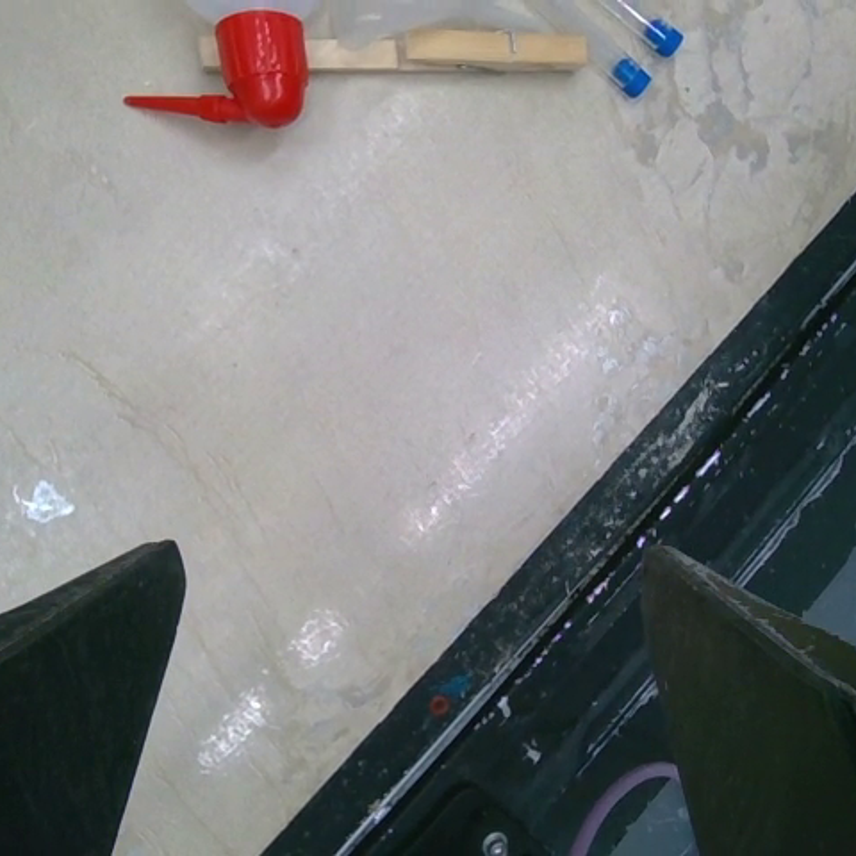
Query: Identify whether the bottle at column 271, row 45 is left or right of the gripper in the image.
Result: left
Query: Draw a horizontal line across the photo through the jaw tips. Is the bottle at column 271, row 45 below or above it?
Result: above
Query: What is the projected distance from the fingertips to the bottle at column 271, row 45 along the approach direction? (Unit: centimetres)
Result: about 22 centimetres
